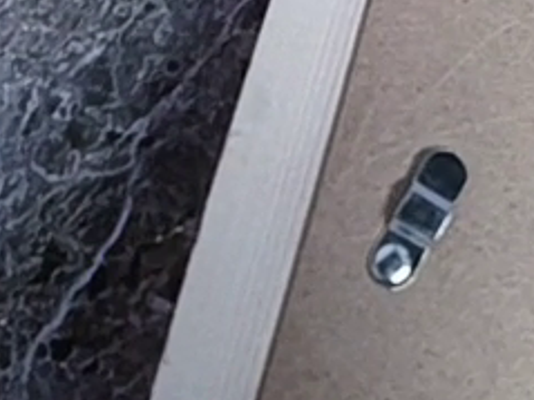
> Tell me the actual length of the small metal clip at column 418, row 222. Use inches.
1.0 in
> What's the camera's distance to the small metal clip at column 418, row 222, in inches?
4.8 in
